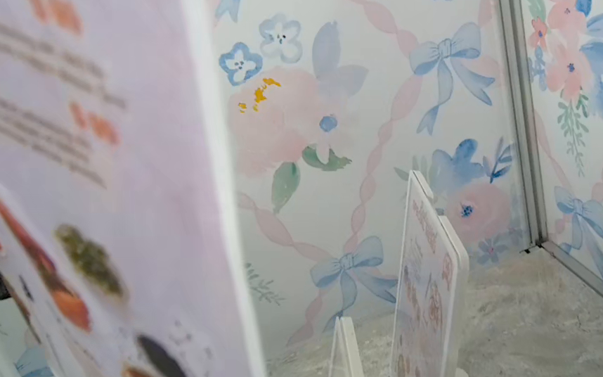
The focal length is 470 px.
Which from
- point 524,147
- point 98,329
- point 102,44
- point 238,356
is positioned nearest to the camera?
point 102,44

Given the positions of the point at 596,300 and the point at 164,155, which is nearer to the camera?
the point at 164,155

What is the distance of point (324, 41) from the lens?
77.0 centimetres

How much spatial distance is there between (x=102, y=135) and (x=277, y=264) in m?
0.817

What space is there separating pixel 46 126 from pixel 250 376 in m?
0.052

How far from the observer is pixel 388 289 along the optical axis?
92.7 centimetres

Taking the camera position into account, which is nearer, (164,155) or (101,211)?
(164,155)

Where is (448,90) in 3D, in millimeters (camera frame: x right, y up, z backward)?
(269, 169, -818)

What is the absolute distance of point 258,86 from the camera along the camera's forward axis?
0.783 meters

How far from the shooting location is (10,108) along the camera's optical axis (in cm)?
9.5

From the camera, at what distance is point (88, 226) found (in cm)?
9.8

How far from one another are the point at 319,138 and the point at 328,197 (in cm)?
10.3

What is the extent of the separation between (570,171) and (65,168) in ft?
2.744

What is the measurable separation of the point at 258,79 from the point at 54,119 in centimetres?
71.1

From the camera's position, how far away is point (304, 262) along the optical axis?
2.915 feet

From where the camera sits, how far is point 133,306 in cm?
10.4

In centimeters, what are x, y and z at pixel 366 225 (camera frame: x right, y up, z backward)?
(12.6, -6.1, -88.1)

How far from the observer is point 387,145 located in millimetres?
839

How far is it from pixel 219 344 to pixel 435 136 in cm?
81.1

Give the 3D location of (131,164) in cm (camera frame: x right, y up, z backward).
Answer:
(-2.4, 0.4, -7.5)

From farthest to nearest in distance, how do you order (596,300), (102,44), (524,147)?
(524,147) → (596,300) → (102,44)

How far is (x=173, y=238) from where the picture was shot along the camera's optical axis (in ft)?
0.258
